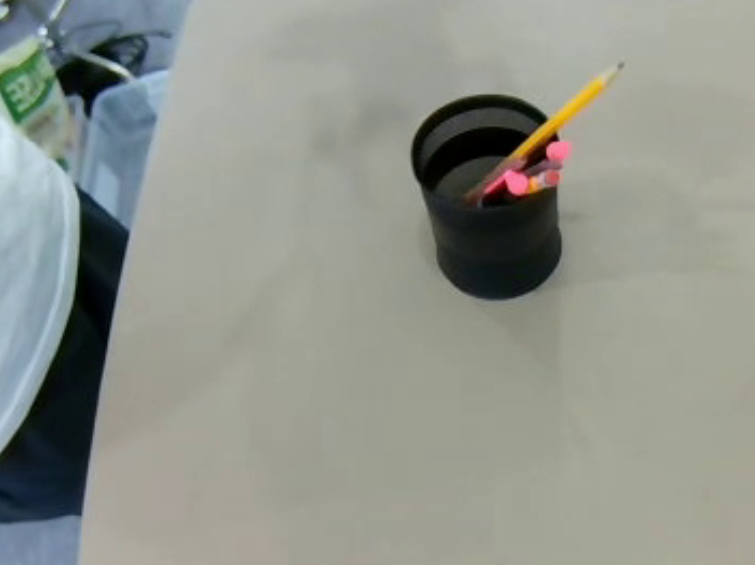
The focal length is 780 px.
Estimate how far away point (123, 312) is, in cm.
53.8
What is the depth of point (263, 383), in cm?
49.8
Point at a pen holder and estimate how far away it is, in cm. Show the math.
Location: (495, 252)
Edge pixels: (472, 96), (501, 296)
Apparent size = sqrt((501 - 472)^2 + (296 - 96)^2) = 202 px
Real size: about 12.5 cm
Distance from the camera = focal length * real size / apparent size = 780 * 12.5 / 202 = 48.3 cm
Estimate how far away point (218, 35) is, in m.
0.633
